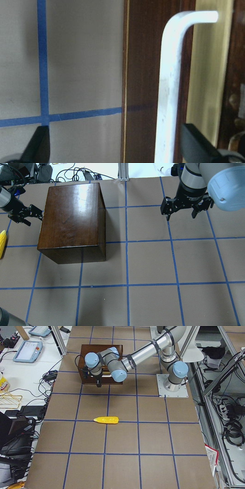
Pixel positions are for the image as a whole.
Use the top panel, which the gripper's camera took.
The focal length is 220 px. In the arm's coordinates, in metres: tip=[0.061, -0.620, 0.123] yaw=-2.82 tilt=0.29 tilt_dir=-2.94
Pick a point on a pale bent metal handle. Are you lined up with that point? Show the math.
Pale bent metal handle: at (168, 94)
Going straight down, the gripper lands at: (78, 81)
Offset right in the picture ≈ 0.029 m
Offset up in the picture ≈ 0.033 m, ignoring height (the point only appears below the landing spot because of the viewpoint)
Picture right, in the arm's axes = (cos(yaw), sin(yaw)) = (cos(-2.82), sin(-2.82)) = (-0.949, -0.316)
Picture up, in the arm's axes = (-sin(yaw), cos(yaw)) = (0.316, -0.949)
Move = offset right × picture right + offset up × picture up = 0.029 × (-0.949, -0.316) + 0.033 × (0.316, -0.949) = (-0.017, -0.040) m
Target = tip + move = (0.061, -0.620) + (-0.017, -0.040) = (0.044, -0.660) m
Length of the move = √((-0.017)² + (-0.040)²) = 0.043 m
Lined up (within 0.02 m)? 0.043 ≥ 0.02, so no
